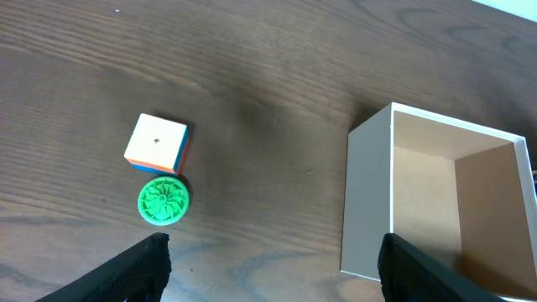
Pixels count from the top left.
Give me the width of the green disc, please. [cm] 5.2 centimeters
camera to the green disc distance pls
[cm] 28.7 centimeters
